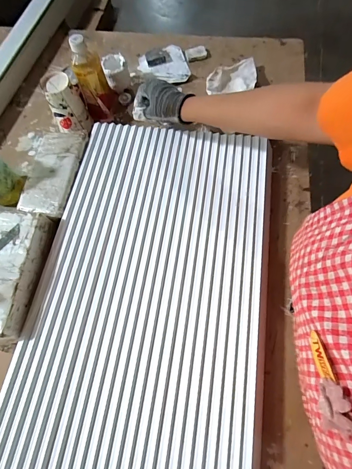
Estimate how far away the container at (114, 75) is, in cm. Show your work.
Endpoints: (109, 53), (123, 91)
Real span ≈ 10.1 cm
Span in pixels = √((123 − 109)² + (91 − 53)²) = 40 px
Focal length ≈ 280 px
Depth = focal length × real span ÷ span in pixels = 280 × 10.1 ÷ 40 = 70.7 cm
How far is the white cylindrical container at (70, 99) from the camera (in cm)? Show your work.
Endpoints: (60, 71), (88, 133)
Real span ≈ 15.7 cm
Span in pixels = √((88 − 60)² + (133 − 71)²) = 68 px
Depth = focal length × real span ÷ span in pixels = 280 × 15.7 ÷ 68 = 64.6 cm
